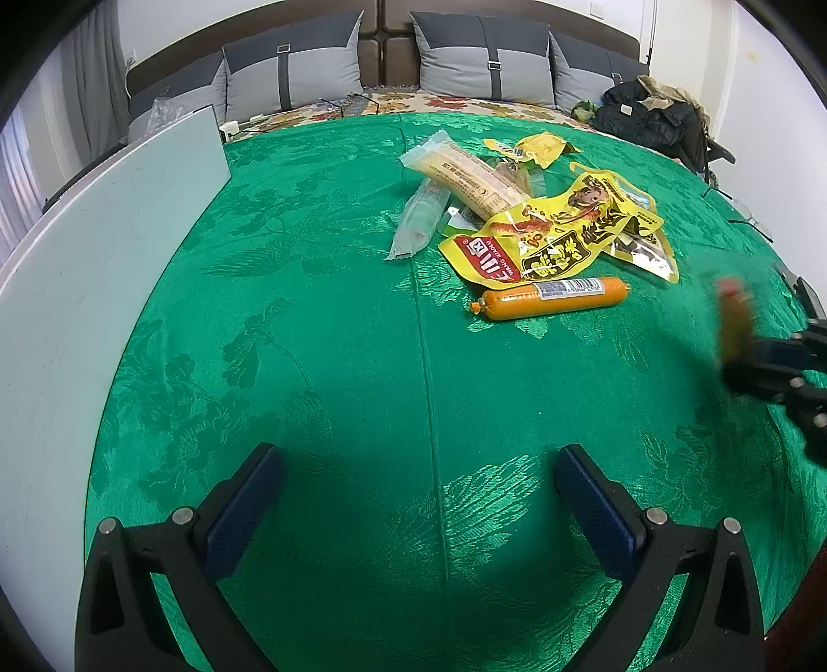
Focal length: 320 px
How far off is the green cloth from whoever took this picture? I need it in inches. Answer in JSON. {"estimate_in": 6}
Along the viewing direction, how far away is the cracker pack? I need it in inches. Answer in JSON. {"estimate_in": 7}
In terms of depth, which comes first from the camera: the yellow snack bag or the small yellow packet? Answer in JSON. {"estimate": "yellow snack bag"}
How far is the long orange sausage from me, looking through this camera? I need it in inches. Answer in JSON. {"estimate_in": 6}
